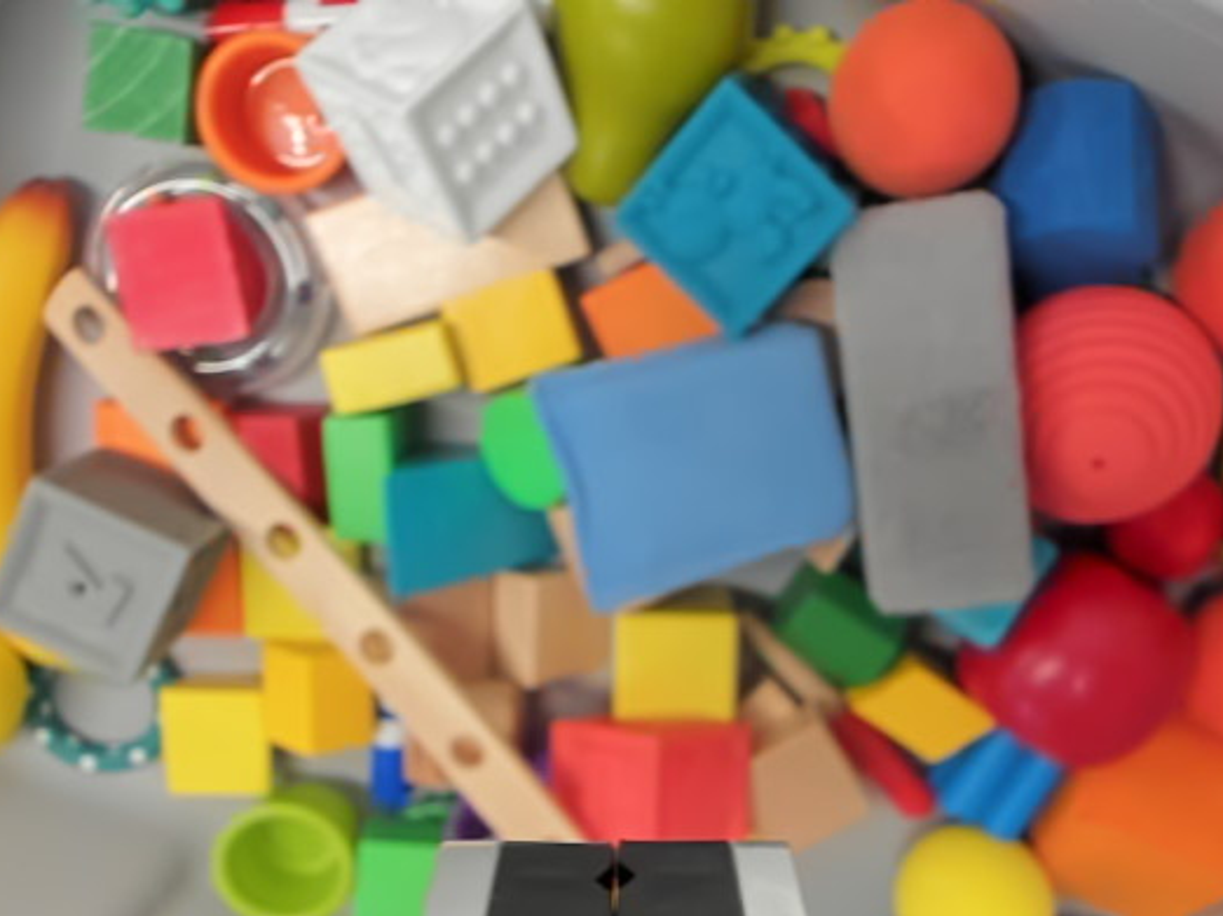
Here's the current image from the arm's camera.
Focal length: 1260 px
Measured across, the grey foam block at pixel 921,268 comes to 50 mm.
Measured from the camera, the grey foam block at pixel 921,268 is 368 mm away.
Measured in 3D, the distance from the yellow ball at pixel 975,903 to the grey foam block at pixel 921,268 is 228 mm.
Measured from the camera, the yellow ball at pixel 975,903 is 449 mm away.
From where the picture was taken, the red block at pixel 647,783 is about 411 mm away.
